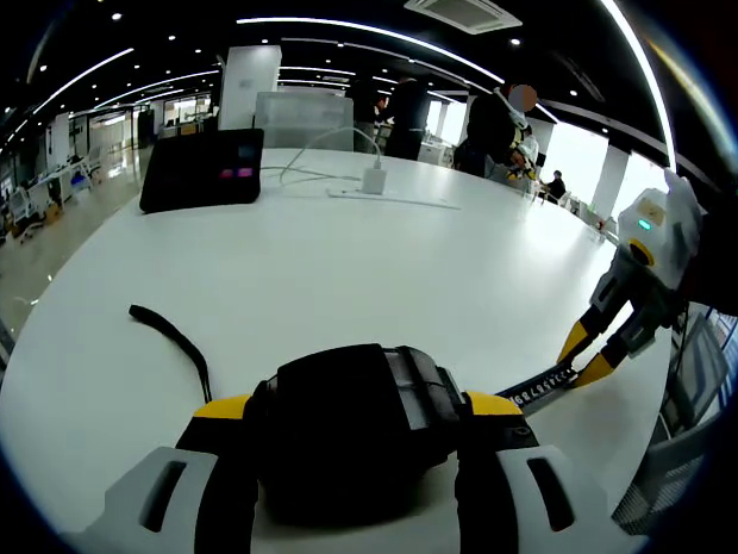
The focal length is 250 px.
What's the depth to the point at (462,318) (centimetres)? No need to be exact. 23 cm.
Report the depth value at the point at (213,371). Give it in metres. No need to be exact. 0.14 m.
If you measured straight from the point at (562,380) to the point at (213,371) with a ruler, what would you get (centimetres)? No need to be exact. 28 cm.
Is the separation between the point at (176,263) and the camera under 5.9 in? No.
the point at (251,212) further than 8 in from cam Yes.
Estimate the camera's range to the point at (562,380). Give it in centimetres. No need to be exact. 17 cm.
